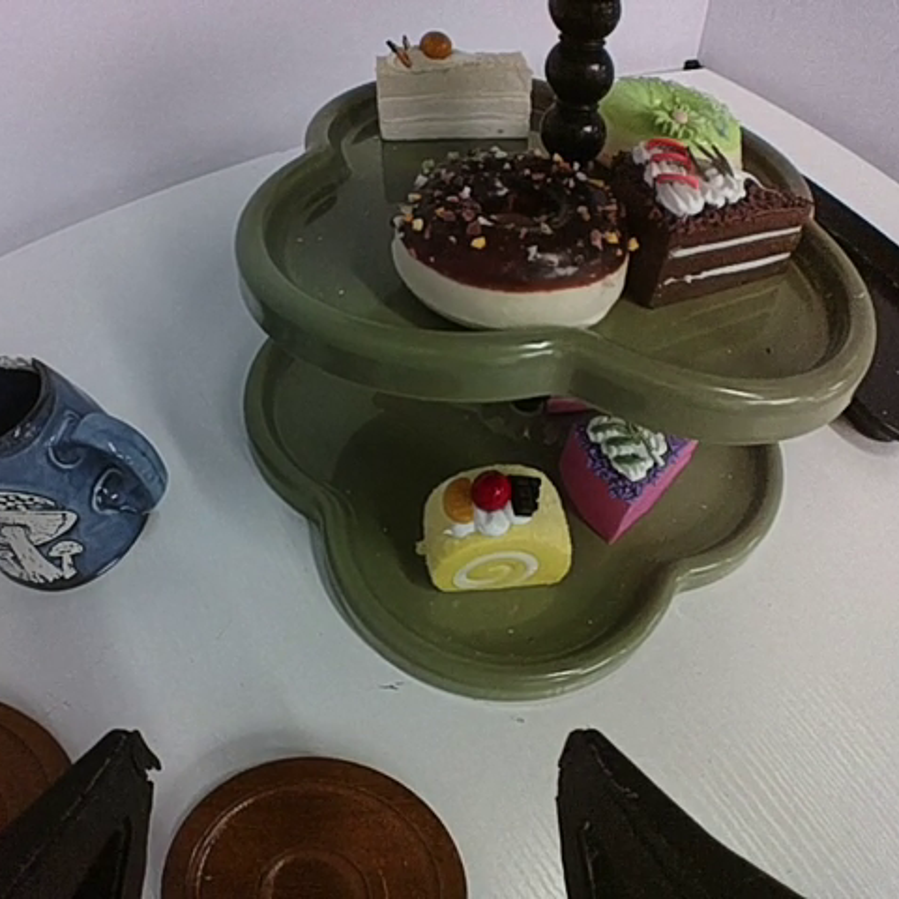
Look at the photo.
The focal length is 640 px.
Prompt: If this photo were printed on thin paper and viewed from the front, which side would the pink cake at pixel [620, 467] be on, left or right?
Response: right

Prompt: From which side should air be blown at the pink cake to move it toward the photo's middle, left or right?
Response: right

